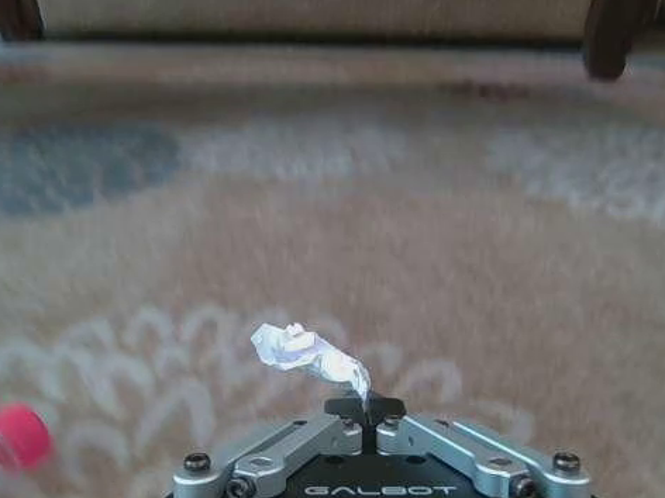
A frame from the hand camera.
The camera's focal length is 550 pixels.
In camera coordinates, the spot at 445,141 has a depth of 83.5 centimetres.
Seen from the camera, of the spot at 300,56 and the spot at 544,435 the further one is the spot at 300,56.
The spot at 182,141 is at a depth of 81.8 centimetres.
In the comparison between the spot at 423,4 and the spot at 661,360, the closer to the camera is the spot at 661,360.
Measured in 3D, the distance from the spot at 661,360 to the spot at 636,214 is 27.4 centimetres.
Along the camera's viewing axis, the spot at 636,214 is 59.8 centimetres out.
